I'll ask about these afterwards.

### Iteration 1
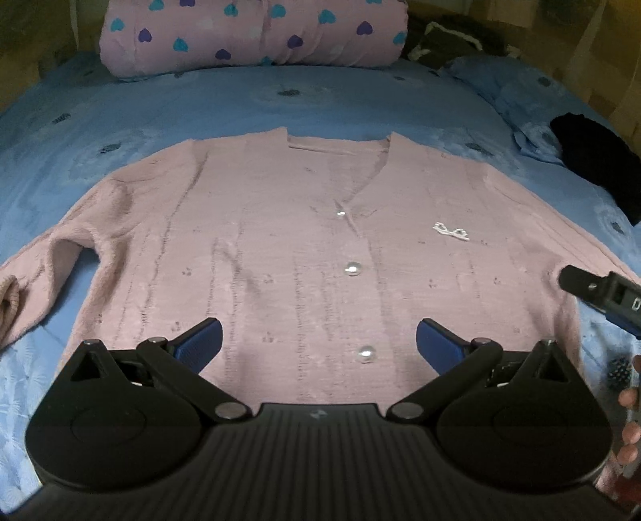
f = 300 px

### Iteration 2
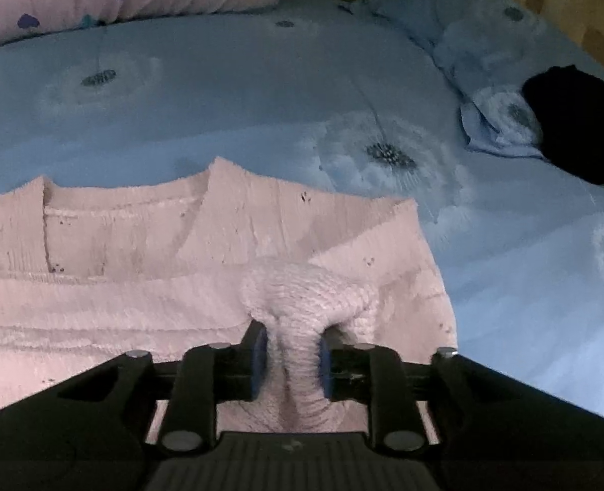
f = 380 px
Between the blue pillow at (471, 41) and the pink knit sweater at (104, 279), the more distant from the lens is the blue pillow.
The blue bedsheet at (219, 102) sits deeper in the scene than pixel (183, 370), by 29.8 cm.
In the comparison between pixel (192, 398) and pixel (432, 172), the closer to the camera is pixel (192, 398).
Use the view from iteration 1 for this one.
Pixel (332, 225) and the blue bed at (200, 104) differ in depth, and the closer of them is pixel (332, 225).
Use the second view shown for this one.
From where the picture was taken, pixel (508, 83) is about 44.1 cm away.
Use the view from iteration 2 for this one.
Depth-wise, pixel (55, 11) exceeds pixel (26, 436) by 40.1 cm.
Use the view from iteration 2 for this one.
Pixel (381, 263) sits 24.6 cm from the camera.
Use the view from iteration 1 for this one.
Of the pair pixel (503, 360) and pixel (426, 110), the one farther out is pixel (426, 110).
